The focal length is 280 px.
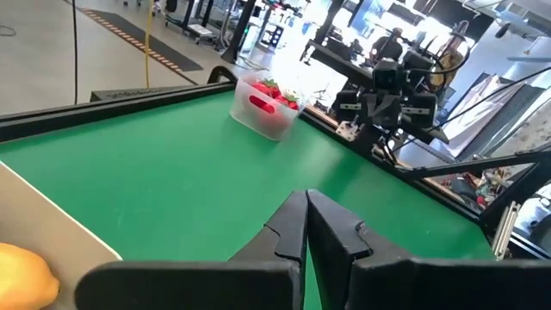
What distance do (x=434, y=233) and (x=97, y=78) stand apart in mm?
2451

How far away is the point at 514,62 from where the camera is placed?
158.47 inches

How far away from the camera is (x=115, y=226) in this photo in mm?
271

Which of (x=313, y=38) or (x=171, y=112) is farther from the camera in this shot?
(x=313, y=38)

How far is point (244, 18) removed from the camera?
386.7cm

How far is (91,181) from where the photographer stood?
0.30m

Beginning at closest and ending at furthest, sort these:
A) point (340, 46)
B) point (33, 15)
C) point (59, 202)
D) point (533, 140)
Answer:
point (59, 202)
point (340, 46)
point (33, 15)
point (533, 140)

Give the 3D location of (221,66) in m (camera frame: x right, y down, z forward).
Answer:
(-0.147, -0.239, 0.730)

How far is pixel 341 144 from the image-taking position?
0.75 metres

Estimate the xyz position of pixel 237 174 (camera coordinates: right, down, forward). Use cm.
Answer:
(-6.2, 2.5, 42.9)

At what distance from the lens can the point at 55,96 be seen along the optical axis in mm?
1741

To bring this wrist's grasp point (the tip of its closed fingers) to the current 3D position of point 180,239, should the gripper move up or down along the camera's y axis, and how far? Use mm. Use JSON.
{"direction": "down", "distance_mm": 66}

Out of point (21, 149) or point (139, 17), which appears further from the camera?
point (139, 17)

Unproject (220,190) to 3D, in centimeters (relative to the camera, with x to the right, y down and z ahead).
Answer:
(-7.8, 4.5, 38.3)

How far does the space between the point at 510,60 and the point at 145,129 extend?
5283 mm

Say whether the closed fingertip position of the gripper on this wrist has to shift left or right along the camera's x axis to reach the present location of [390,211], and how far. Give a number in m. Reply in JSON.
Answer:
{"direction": "right", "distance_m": 0.213}

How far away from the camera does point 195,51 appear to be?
377.0 centimetres

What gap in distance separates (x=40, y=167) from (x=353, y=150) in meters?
0.64

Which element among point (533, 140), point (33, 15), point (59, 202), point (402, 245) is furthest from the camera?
point (533, 140)

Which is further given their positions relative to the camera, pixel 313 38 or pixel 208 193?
pixel 313 38

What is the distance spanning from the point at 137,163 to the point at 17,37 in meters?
2.69

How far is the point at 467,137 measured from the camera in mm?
4273

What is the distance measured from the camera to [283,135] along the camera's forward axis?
0.60 m

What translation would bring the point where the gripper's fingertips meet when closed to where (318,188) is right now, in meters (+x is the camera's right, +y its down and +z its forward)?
(0.065, 0.035, 0.398)

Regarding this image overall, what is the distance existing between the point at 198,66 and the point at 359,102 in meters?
3.12

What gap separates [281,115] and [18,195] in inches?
16.83

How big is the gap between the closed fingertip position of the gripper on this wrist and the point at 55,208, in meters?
0.15
